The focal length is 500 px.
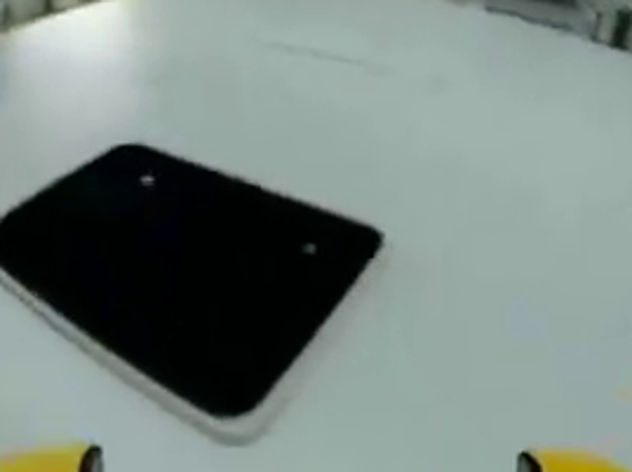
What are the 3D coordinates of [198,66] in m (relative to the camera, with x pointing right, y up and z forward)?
(-0.136, 0.199, 0.547)

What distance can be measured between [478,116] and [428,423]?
0.36 metres

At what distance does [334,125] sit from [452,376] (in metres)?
0.27

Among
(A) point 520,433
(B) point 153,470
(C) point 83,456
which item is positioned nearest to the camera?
(C) point 83,456

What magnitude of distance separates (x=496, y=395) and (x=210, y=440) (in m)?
0.13

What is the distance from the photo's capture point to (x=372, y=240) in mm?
296

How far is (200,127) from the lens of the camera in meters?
0.41

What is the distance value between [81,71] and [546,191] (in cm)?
52.7

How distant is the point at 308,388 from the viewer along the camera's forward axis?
0.709 feet

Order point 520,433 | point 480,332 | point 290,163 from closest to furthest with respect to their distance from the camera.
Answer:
1. point 520,433
2. point 480,332
3. point 290,163

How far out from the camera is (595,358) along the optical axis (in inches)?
9.24

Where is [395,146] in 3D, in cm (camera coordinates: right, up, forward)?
(6.7, 7.4, 40.8)

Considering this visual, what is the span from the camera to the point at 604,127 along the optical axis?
0.50 m

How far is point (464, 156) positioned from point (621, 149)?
0.699ft

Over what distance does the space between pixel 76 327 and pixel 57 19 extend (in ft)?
2.71

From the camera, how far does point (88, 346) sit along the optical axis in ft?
0.71

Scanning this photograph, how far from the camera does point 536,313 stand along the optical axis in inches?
10.26

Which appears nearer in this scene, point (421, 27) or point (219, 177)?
point (219, 177)

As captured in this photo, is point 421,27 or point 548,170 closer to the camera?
point 548,170

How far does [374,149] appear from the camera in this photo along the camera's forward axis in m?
0.40

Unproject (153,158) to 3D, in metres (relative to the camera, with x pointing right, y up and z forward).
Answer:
(-0.123, 0.059, 0.360)

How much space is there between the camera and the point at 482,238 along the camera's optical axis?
315mm

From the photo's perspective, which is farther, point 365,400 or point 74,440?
point 365,400
